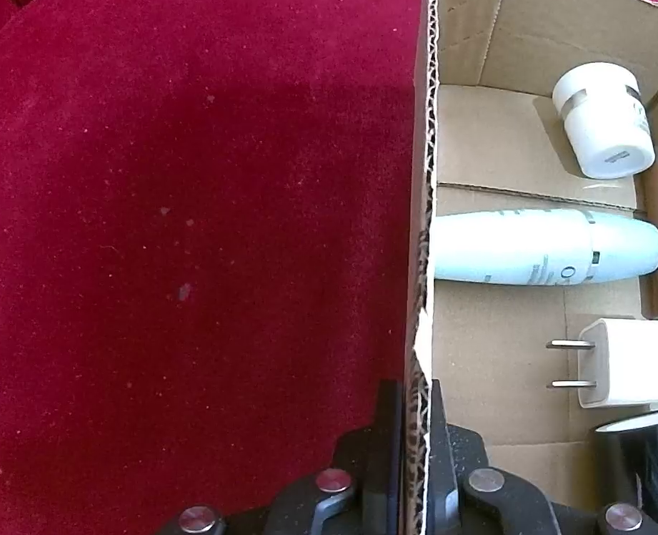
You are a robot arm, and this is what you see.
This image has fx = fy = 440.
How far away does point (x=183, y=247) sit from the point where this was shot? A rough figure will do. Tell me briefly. 0.16 m, roughly.
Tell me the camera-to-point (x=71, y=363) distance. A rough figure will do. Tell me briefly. 0.15 m.
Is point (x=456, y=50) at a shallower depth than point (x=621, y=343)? no
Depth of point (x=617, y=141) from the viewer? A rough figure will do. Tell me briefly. Approximately 0.12 m.
